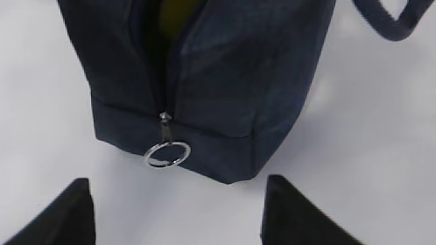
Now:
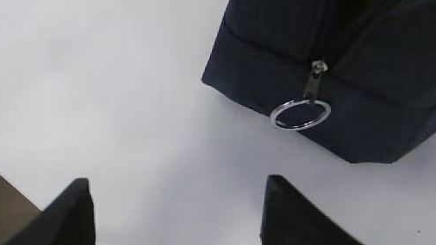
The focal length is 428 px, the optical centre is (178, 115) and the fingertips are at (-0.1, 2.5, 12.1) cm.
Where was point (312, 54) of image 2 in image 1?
[156, 109]
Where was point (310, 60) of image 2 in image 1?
[157, 113]
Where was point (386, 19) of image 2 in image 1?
[185, 81]
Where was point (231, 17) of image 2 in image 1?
[93, 90]
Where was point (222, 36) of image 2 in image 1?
[94, 104]
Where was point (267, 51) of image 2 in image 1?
[127, 111]
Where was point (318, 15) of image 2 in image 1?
[146, 82]
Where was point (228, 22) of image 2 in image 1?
[93, 94]
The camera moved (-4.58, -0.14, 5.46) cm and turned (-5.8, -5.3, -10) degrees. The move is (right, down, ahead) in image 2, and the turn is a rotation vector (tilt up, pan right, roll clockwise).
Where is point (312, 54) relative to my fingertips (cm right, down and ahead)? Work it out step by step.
Same point in image 1: (156, 109)
Lens distortion: small
With the camera's turn undone = (156, 109) rotated by (5.8, 5.3, 10) degrees = (201, 65)
Disparity in x = 201 - 312 = -111 px
Pixels from centre = 201 - 178 = 23 px
Depth = (focal length * move right - pixels from centre * move ahead) / disparity = (428 * (-4.58) - 23 * 5.46) / (-111) = (-1960.24 - 125.58) / (-111) = -2085.82 / (-111) = 18.8 cm
Right of the camera = (x - centre x) * depth / focal length = (312 - 178) * 18.8 / 428 = 5.9 cm
Down from the camera = (y - centre y) * depth / focal length = (54 - 115) * 18.8 / 428 = -2.7 cm
Offset = (right, down, depth) - fingertips = (5.9, -2.7, 18.8) - (-0.1, 2.5, 12.1) = (6.0, -5.2, 6.7) cm
If I closed now, would that point be between the fingertips? no
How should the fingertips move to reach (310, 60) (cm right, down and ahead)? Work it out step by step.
Same point in image 1: (157, 113)
Lens distortion: small
With the camera's turn undone = (157, 113) rotated by (5.8, 5.3, 10) degrees = (201, 70)
Disparity in x = 201 - 310 = -109 px
Pixels from centre = 201 - 178 = 23 px
Depth = (focal length * move right - pixels from centre * move ahead) / disparity = (428 * (-4.58) - 23 * 5.46) / (-109) = (-1960.24 - 125.58) / (-109) = -2085.82 / (-109) = 19.1 cm
Right of the camera = (x - centre x) * depth / focal length = (310 - 178) * 19.1 / 428 = 5.9 cm
Down from the camera = (y - centre y) * depth / focal length = (60 - 115) * 19.1 / 428 = -2.5 cm
Offset = (right, down, depth) - fingertips = (5.9, -2.5, 19.1) - (-0.1, 2.5, 12.1) = (6.0, -5.0, 7.0) cm
If I closed now, would that point be between the fingertips? no
